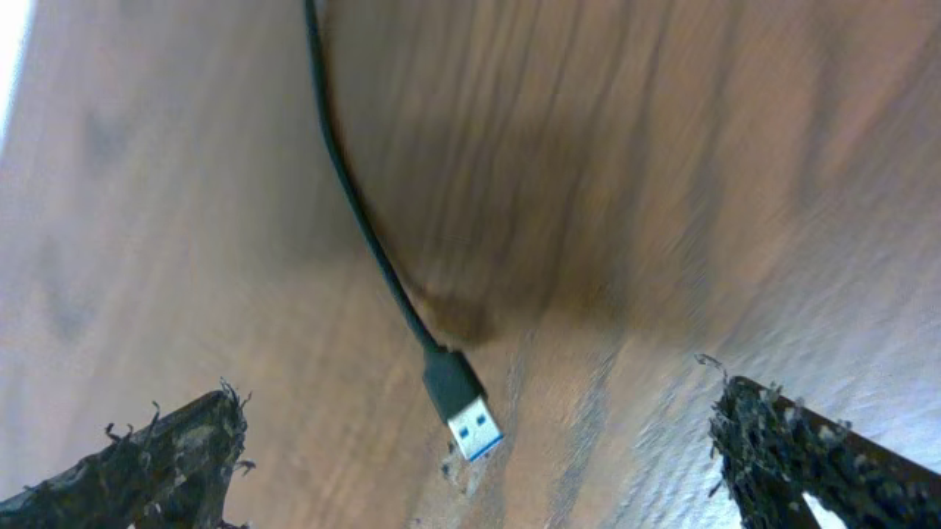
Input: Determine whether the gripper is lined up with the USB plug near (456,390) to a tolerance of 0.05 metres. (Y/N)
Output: Y
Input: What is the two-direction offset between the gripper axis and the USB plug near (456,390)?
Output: Left 0.003 metres and down 0.027 metres.
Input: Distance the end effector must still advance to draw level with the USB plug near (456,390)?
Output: Approximately 0.047 metres.
